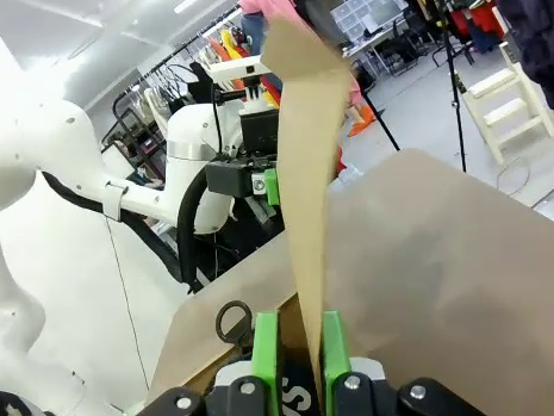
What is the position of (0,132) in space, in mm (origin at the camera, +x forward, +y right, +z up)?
(624, -470, 128)

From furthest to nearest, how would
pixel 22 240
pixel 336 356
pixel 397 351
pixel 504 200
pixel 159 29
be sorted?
pixel 159 29 → pixel 22 240 → pixel 504 200 → pixel 397 351 → pixel 336 356

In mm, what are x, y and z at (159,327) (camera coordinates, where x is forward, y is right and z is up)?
(1887, -543, -543)

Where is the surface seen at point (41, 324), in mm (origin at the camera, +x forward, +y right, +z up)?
(817, -511, -249)

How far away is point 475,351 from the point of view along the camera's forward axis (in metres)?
0.32

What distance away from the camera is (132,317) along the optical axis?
5.998 feet

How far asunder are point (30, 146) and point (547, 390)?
29.64 inches

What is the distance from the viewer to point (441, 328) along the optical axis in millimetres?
370

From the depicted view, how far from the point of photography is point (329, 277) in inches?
23.49

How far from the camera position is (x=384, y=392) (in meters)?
0.10

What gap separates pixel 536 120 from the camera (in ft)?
7.33

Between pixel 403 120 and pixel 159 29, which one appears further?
pixel 159 29

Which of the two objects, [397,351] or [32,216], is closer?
[397,351]

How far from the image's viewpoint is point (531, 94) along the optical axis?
2.19 meters

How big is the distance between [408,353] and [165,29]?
5611 mm

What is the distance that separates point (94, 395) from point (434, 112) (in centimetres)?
367.3

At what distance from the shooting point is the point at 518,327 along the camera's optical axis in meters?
0.30

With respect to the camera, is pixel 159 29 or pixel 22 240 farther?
pixel 159 29

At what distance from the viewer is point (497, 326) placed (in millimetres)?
322

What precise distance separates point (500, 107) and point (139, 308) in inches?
92.81

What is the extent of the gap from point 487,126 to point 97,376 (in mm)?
2512

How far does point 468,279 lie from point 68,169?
0.61m

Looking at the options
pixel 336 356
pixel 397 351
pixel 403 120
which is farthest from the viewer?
pixel 403 120
